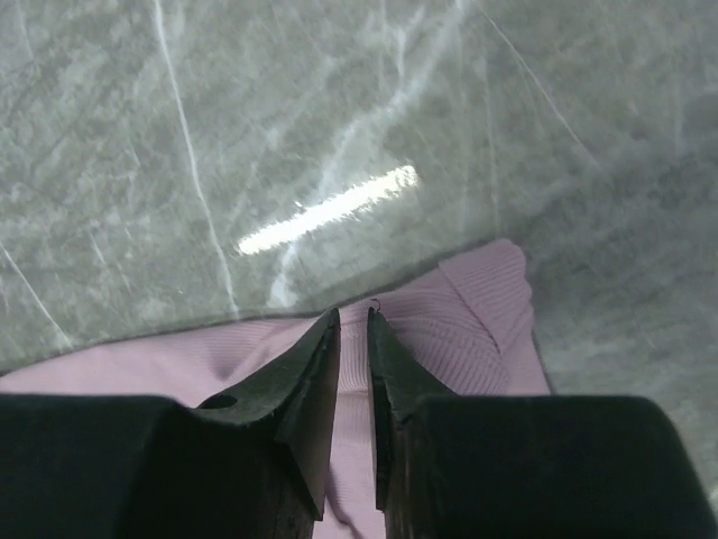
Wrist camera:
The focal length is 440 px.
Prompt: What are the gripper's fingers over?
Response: The gripper's fingers are over the pink cloth.

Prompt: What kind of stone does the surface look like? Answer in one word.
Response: Marble

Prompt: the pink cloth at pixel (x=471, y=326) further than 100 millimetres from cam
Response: yep

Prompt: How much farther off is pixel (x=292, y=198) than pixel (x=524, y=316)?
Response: 25 millimetres

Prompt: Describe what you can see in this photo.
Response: A piece of pink fabric with a folded-over corner lies on a grey surface with pale veins. Two dark gripper fingers reach in from the bottom of the view, over the fabric. A bright streak of reflected light shows on the shiny surface.

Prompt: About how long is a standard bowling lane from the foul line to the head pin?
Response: About 18 metres (60 feet)

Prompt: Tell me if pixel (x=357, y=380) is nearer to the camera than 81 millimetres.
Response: nope

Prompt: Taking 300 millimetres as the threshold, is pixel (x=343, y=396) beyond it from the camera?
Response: nope

